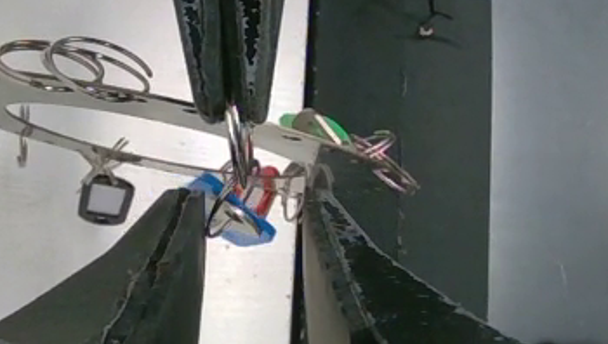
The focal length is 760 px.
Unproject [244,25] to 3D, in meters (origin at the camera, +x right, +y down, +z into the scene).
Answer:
(-0.010, -0.025, 0.126)

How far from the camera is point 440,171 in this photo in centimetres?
49.3

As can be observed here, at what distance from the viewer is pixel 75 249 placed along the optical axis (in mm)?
402

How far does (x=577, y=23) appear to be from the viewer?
55.0cm

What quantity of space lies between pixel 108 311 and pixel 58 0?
14.13 inches

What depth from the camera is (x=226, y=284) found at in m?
0.43

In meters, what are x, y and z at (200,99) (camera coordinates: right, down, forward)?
(-0.019, -0.013, 0.137)

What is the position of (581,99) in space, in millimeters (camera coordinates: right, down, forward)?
(196, -52, 545)

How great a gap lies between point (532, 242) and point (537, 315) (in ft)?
0.16

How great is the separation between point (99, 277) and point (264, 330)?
353 mm

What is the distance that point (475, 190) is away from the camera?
50.3 cm

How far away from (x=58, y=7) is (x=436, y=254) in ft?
0.90

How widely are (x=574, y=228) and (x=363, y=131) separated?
17.2 centimetres

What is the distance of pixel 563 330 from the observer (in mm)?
524

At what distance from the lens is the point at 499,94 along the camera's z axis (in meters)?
0.52

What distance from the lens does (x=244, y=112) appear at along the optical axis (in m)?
0.14

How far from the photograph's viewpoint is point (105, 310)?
0.280ft
